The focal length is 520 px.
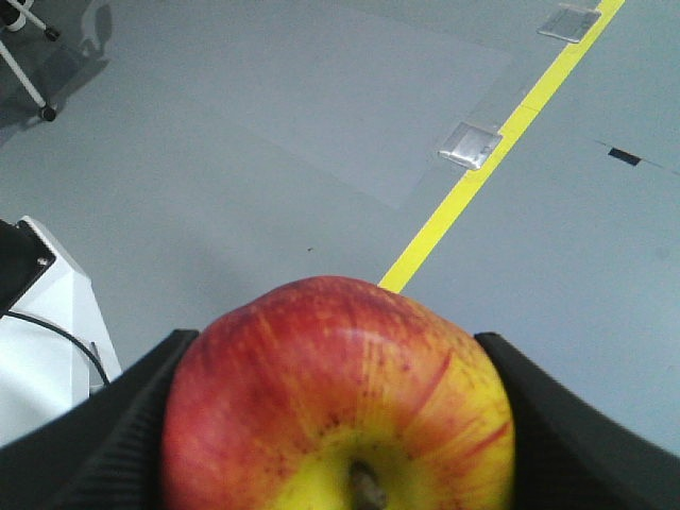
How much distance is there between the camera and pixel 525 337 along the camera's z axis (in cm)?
107.7

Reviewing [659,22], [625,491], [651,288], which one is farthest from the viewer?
[659,22]

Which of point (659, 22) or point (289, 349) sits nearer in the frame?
point (289, 349)

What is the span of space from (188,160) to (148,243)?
305mm

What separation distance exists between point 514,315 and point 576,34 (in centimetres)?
81.0

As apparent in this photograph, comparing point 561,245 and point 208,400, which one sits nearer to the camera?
point 208,400

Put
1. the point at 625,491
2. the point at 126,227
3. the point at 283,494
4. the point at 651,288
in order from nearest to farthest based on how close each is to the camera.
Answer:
the point at 625,491, the point at 283,494, the point at 651,288, the point at 126,227

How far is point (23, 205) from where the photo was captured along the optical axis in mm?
1863

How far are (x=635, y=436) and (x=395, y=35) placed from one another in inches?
67.08

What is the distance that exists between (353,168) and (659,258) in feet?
2.464

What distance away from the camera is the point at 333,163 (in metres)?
1.478

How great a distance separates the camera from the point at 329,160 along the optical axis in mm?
1487

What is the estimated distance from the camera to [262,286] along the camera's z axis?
1361 millimetres

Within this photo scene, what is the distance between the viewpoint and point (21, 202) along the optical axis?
1.876m

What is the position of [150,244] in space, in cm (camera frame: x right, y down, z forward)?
(-55.9, 2.0, 156.7)

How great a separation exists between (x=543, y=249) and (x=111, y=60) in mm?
1862

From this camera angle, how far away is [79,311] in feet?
1.773

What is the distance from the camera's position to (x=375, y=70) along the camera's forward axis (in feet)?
5.255

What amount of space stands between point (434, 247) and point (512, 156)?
302 mm

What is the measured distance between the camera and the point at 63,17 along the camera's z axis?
2.505 metres

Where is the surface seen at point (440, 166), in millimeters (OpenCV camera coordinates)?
(261, -185, 1350)

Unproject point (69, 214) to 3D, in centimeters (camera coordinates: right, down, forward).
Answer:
(-89.5, -8.1, 176.1)

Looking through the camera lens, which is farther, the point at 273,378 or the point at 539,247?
the point at 539,247
